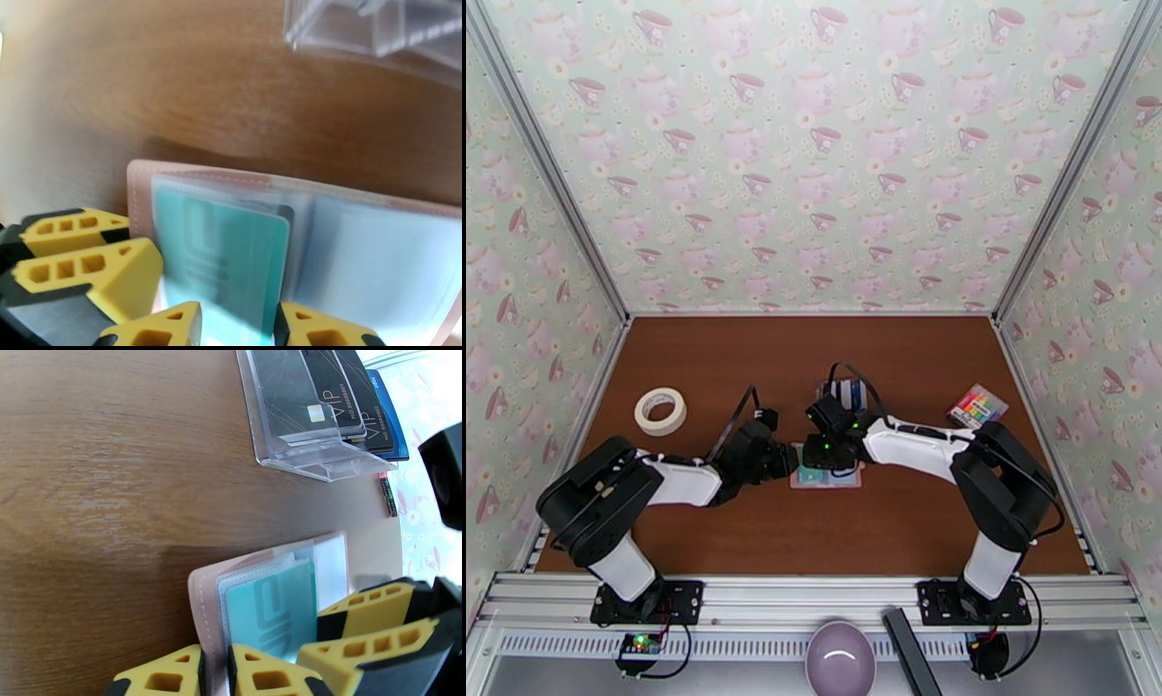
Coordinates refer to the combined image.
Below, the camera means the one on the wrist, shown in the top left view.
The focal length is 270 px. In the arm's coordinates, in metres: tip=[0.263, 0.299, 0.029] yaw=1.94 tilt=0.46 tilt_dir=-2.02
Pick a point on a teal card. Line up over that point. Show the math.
Teal card: pixel (221, 248)
Spot straight below the gripper: (253, 304)
Error right in the image ≈ -0.012 m
Error up in the image ≈ 0.022 m
Image right, in the arm's axes = (cos(yaw), sin(yaw)) = (cos(1.94), sin(1.94)) = (-0.361, 0.933)
Image up, in the arm's axes = (-sin(yaw), cos(yaw)) = (-0.933, -0.361)
Move = error right × image right + error up × image up = -0.012 × (-0.361, 0.933) + 0.022 × (-0.933, -0.361) = (-0.016, -0.019) m
New position = tip + move = (0.263, 0.299) + (-0.016, -0.019) = (0.247, 0.280) m
Length of the move = √((-0.016)² + (-0.019)²) = 0.025 m
Already lined up (within 0.02 m)? 0.025 ≥ 0.02, so no
